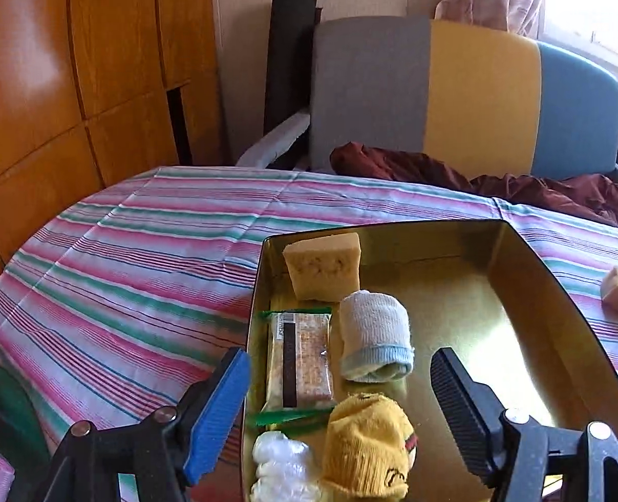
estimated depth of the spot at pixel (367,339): 8.5 inches
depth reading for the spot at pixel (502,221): 11.9 inches
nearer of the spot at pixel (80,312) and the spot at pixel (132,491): the spot at pixel (132,491)
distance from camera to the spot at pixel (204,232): 17.0 inches
